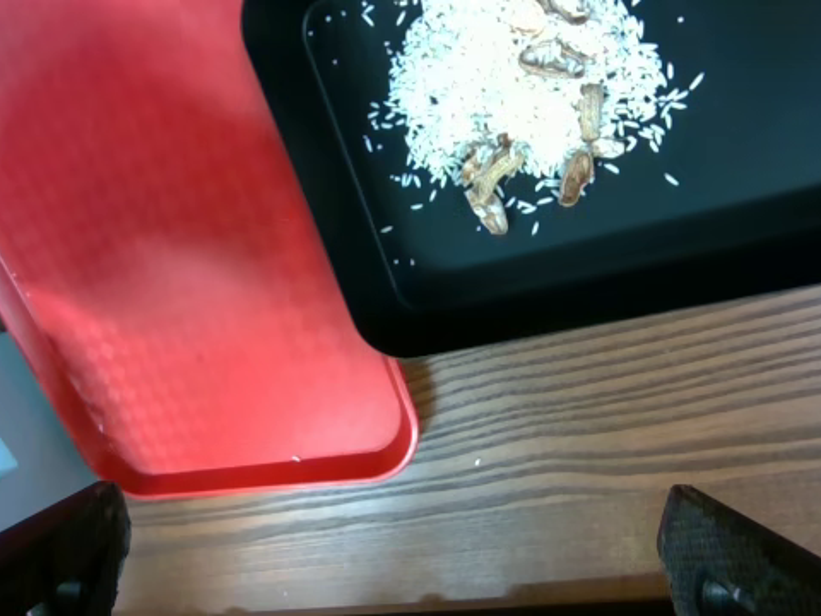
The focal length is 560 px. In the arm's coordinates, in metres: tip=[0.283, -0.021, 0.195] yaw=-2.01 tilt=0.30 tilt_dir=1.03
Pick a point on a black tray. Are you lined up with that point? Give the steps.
Black tray: at (803, 153)
Going straight down, the gripper lands at: (517, 226)
Error right in the image: about 0.112 m
Error up in the image: about 0.041 m
Image right, in the arm's axes = (cos(yaw), sin(yaw)) = (cos(-2.01), sin(-2.01)) = (-0.425, -0.905)
Image up, in the arm's axes = (-sin(yaw), cos(yaw)) = (0.905, -0.425)
Move = error right * image right + error up * image up = 0.112 * (-0.425, -0.905) + 0.041 * (0.905, -0.425) = (-0.010, -0.119) m
Goal = tip + move = (0.283, -0.021) + (-0.010, -0.119) = (0.273, -0.140) m
Length of the move = sqrt((-0.010)^2 + (-0.119)^2) = 0.119 m
Lined up (within 0.02 m)? 0.119 >= 0.02, so no
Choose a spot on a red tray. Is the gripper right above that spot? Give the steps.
Red tray: at (74, 110)
Going straight down, the gripper lands at: (517, 226)
Error right in the image: about -0.270 m
Error up in the image: about 0.048 m
Image right, in the arm's axes = (cos(yaw), sin(yaw)) = (cos(-2.01), sin(-2.01)) = (-0.425, -0.905)
Image up, in the arm's axes = (-sin(yaw), cos(yaw)) = (0.905, -0.425)
Move = error right * image right + error up * image up = -0.270 * (-0.425, -0.905) + 0.048 * (0.905, -0.425) = (0.158, 0.224) m
Goal = tip + move = (0.283, -0.021) + (0.158, 0.224) = (0.441, 0.203) m
Length of the move = sqrt(0.158^2 + 0.224^2) = 0.274 m
Lined up (within 0.02 m)? 0.274 >= 0.02, so no
